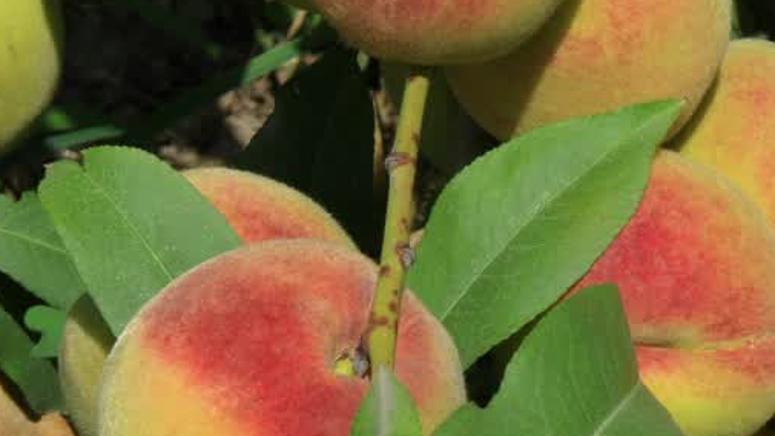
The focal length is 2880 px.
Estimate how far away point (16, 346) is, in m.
0.72
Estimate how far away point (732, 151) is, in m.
0.59
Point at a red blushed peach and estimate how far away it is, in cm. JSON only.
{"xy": [250, 386], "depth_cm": 50.1}
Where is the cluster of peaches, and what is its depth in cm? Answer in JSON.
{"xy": [539, 40], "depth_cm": 55.8}
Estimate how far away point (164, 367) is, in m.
0.51
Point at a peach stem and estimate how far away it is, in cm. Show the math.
Location: (396, 224)
Edge pixels: (376, 370), (416, 71)
Size in the image = sqrt((416 - 376)^2 + (370 - 71)^2) = 302 px
Actual size ≈ 5.5 cm
Distance = focal length * actual size / size in the image = 2880 * 5.5 / 302 = 52.5 cm
